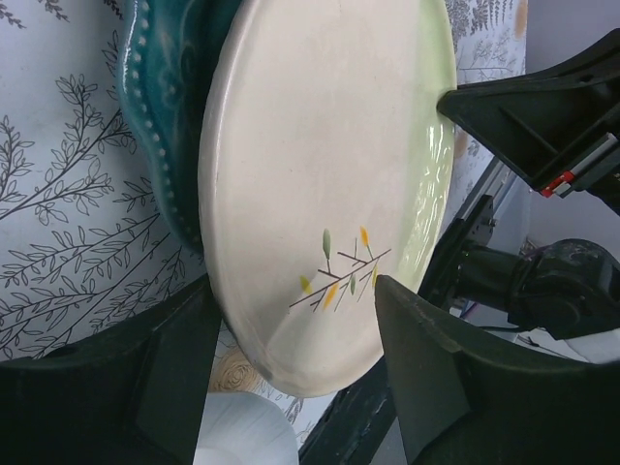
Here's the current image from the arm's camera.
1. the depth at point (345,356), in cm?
19.6 cm.
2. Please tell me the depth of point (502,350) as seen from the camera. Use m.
0.075 m.
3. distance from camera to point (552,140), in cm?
23.8 cm.
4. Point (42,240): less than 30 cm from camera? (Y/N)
Y.
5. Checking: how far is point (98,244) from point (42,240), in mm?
18 mm.
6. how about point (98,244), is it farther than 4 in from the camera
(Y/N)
Y.
